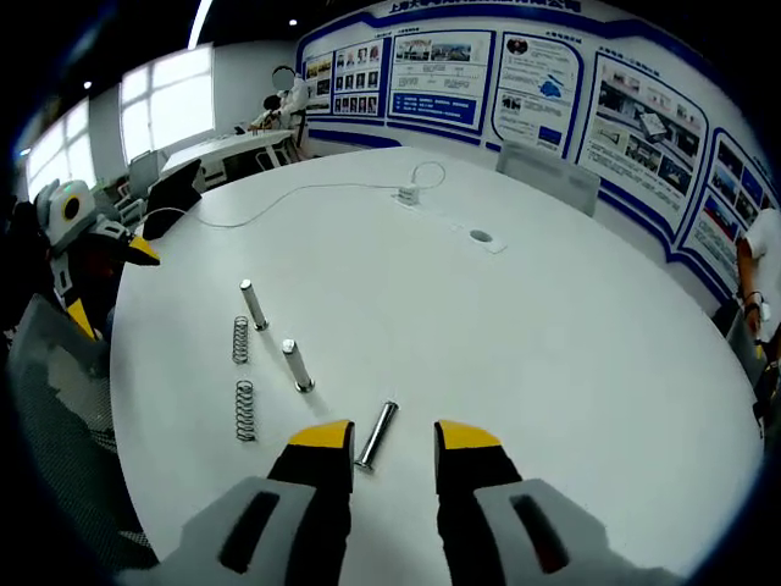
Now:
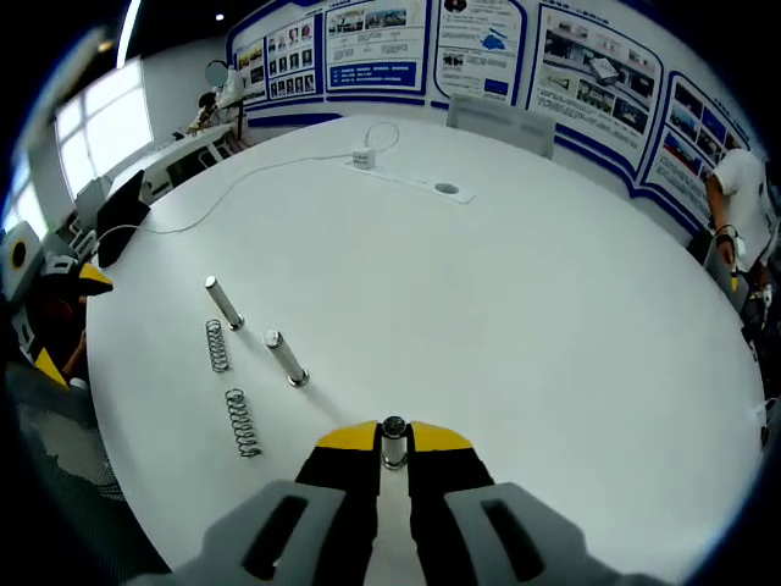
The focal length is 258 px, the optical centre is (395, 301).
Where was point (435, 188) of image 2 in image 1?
[469, 234]
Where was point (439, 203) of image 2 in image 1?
[472, 249]
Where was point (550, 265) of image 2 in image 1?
[565, 325]
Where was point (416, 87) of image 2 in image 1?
[474, 126]
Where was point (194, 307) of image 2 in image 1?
[227, 300]
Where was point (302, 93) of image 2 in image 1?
[364, 113]
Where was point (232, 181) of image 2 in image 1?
[283, 191]
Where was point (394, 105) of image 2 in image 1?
[451, 141]
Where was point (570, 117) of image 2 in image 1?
[617, 174]
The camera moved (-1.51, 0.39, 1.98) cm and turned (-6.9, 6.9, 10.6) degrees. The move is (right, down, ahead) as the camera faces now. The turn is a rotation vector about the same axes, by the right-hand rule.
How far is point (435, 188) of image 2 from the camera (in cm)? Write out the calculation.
Match in image 1: (469, 234)
Lens distortion: too large to triangulate
Estimated depth ≈ 39.4 cm
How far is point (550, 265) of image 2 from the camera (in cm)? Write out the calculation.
Match in image 1: (565, 325)
Lens distortion: too large to triangulate
Estimated depth ≈ 28.4 cm
